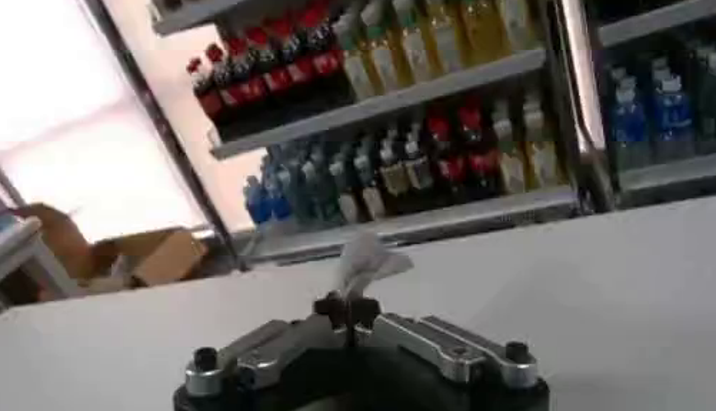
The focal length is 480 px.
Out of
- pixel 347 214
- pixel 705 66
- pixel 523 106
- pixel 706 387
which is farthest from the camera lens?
pixel 347 214

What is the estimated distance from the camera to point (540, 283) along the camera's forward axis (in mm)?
328

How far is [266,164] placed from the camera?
5.027ft

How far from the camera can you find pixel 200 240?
234.2 cm

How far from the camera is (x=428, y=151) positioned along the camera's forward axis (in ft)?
3.869

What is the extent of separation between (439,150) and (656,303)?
2.933 ft

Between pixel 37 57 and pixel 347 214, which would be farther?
pixel 37 57

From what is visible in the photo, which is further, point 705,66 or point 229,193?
point 229,193

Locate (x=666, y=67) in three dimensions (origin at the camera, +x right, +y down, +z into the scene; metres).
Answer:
(0.654, -0.292, 1.032)

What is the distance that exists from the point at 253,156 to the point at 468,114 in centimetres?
117.9

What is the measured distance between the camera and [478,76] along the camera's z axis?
104.2 centimetres

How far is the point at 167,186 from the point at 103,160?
1.180 feet

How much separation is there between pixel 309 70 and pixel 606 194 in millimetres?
719

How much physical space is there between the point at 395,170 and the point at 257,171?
105.7 centimetres

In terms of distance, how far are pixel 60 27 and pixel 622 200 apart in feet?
7.288

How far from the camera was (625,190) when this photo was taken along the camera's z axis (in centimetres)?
100.3

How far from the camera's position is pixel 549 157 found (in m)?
1.107

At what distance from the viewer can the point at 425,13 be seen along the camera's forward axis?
105.4cm

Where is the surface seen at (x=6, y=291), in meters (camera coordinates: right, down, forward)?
(-1.629, 0.400, 2.088)

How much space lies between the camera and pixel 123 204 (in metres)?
2.404

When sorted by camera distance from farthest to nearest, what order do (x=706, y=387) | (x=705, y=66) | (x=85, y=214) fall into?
(x=85, y=214)
(x=705, y=66)
(x=706, y=387)

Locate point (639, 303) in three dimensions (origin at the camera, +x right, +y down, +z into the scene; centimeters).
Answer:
(16.6, 5.8, 28.6)

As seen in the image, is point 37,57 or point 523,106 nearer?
point 523,106
